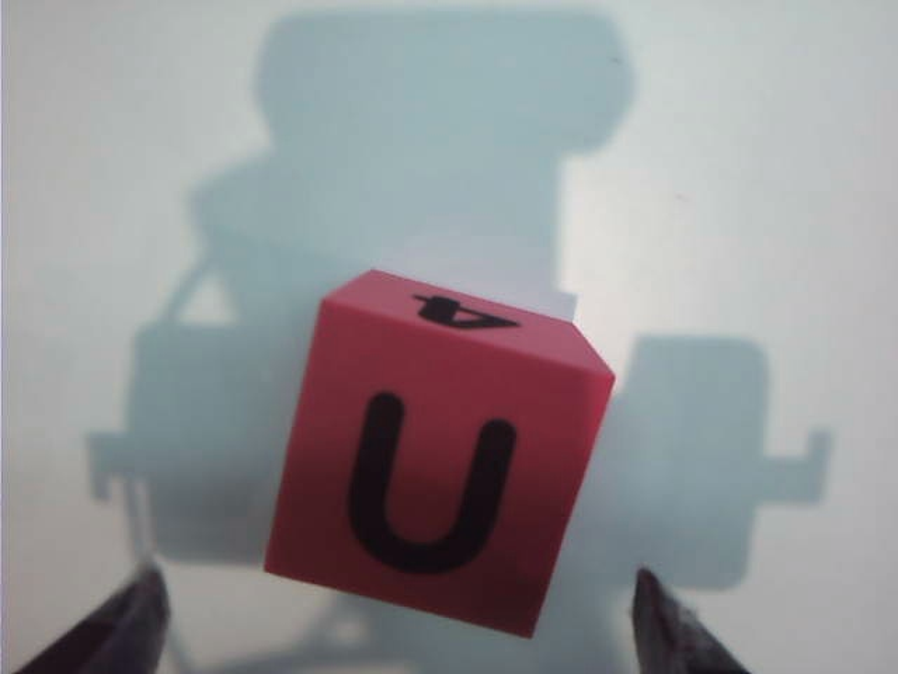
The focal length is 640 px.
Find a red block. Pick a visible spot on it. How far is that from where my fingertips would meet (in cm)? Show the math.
Where the fingertips would meet: at (397, 583), depth ≈ 9.6 cm
Red block: at (451, 413), depth ≈ 11.0 cm
Ahead = object depth − fingertip depth = 11.0 − 9.6 = 1.4 cm
Right of the fingertips ≈ 0.8 cm
Down from the fingertips ≈ -2.4 cm
Total distance = √(ahead² + right² + down²) = √(1.4² + 0.8² + (-2.4)²) = 2.9 cm
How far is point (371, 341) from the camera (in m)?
0.109
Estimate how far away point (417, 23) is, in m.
0.150
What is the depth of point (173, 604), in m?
0.179
